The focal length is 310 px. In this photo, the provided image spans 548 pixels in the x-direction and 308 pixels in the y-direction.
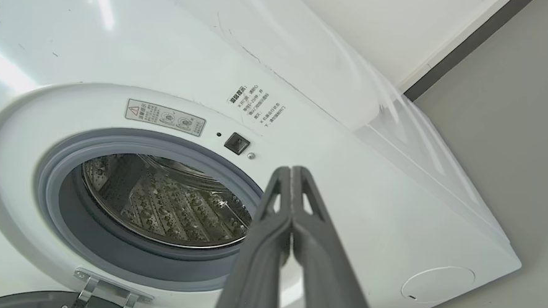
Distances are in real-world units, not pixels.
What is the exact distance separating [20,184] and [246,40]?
1.238 ft

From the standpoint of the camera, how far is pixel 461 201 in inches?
16.69

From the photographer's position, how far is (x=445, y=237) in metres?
0.40

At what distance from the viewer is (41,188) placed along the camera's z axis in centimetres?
41.4

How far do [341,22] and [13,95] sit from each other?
741 millimetres

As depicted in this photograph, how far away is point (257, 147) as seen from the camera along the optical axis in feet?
1.14

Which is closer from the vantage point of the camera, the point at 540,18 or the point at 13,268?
the point at 13,268

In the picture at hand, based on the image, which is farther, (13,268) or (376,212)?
(13,268)

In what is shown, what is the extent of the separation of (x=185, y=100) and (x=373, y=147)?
0.20 meters

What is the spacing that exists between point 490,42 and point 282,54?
753mm

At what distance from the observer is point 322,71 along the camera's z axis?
393 millimetres

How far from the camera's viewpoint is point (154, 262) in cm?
57.0

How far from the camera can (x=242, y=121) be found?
30.6 centimetres

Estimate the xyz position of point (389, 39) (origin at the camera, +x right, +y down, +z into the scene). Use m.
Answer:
(0.321, -0.319, 0.832)

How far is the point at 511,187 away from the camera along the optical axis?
0.54 m

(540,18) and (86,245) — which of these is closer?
(86,245)

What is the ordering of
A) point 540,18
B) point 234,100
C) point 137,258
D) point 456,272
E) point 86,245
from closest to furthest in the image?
point 234,100 < point 456,272 < point 86,245 < point 137,258 < point 540,18

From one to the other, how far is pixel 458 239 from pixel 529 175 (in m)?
0.26

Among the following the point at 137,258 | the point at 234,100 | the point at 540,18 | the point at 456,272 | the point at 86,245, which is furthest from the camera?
the point at 540,18

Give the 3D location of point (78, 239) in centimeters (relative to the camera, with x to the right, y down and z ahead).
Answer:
(-30.9, 13.6, 48.2)

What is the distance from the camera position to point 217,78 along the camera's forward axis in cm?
28.1

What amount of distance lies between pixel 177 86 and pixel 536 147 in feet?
2.09

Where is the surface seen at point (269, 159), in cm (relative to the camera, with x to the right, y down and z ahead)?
(-0.5, 0.7, 35.6)
